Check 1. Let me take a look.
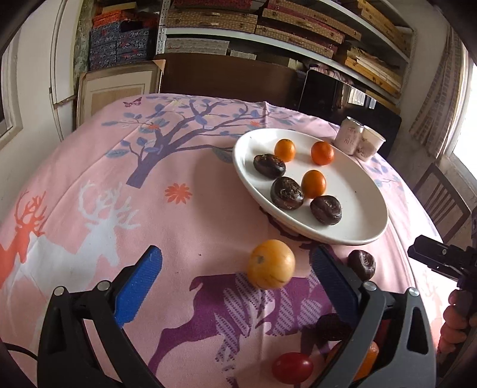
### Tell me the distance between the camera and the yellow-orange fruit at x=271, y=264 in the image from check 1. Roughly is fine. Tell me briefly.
It's about 12 cm away.

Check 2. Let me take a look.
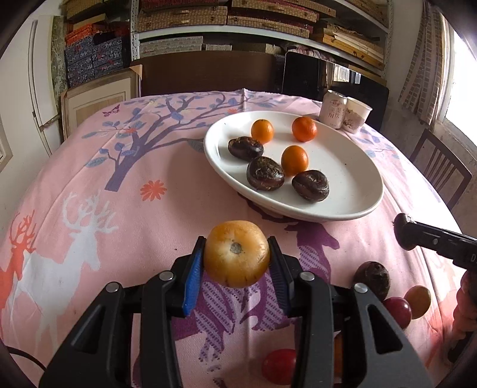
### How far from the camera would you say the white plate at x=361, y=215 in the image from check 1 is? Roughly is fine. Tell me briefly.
That's 23 cm.

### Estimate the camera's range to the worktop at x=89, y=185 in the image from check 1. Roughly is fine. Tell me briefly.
Close to 18 cm.

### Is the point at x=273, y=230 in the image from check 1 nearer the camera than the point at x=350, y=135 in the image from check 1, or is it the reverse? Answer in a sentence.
The point at x=273, y=230 in the image from check 1 is nearer.

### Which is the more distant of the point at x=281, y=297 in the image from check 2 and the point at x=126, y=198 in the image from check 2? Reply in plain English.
Looks like the point at x=126, y=198 in the image from check 2.

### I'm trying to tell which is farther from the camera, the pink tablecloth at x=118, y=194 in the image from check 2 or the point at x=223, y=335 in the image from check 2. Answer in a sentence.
I think the pink tablecloth at x=118, y=194 in the image from check 2.

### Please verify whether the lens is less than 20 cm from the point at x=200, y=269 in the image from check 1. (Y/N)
Y

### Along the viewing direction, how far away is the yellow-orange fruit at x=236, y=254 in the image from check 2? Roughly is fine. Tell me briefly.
Maybe 10 cm.

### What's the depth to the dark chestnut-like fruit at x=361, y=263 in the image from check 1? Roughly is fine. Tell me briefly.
Its depth is about 15 cm.

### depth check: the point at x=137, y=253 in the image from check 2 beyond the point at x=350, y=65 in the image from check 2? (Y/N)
N

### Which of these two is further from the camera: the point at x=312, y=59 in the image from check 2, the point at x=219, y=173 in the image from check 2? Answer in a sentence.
The point at x=312, y=59 in the image from check 2 is further away.

